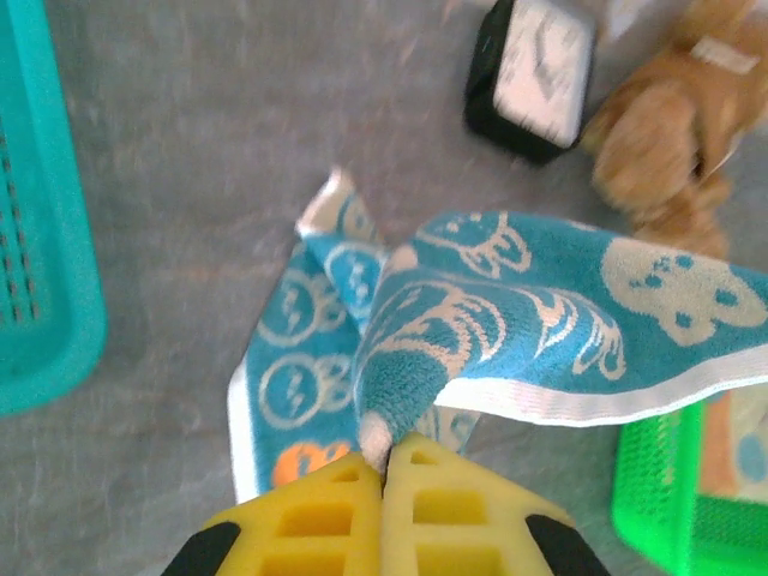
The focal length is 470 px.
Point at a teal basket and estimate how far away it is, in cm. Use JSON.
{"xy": [52, 303], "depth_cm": 28.8}
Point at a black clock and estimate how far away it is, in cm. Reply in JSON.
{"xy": [534, 51], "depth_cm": 42.0}
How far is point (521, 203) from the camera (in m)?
0.43
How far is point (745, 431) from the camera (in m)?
0.44
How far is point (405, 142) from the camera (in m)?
0.39
